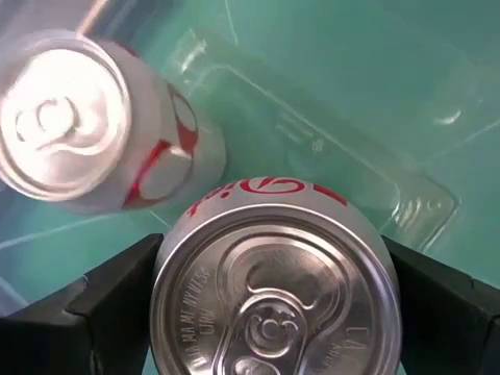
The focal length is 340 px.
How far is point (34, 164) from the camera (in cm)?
10.7
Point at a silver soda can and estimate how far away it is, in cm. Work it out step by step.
Position in the image: (275, 286)
Endpoints: (153, 276), (396, 276)
Size in pixels = 396 - 153 = 243 px
True size: about 5.7 cm
Depth = focal length * true size / size in pixels = 340 * 5.7 / 243 = 8.0 cm
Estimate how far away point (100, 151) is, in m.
0.10
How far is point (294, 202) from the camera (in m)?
0.08
